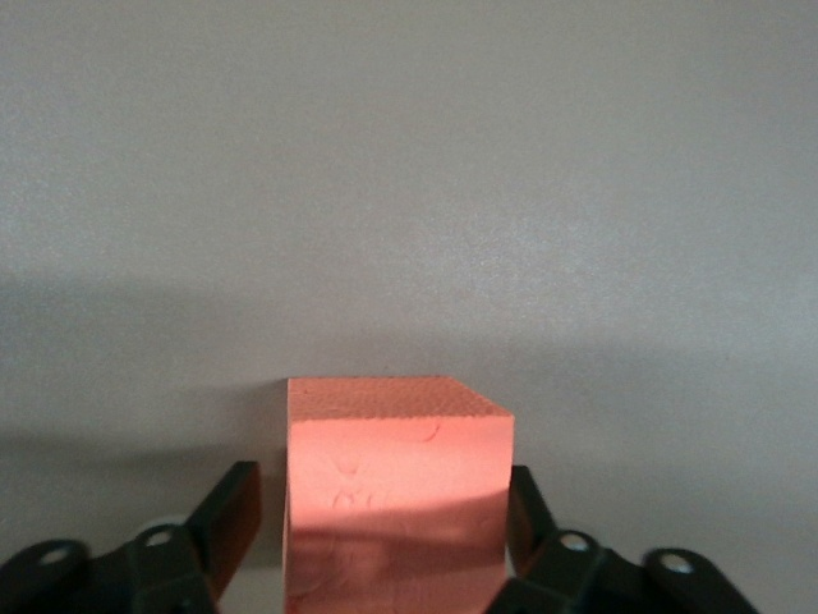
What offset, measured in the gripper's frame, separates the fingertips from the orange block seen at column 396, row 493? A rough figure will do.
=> right by 1 cm; up by 2 cm; back by 4 cm
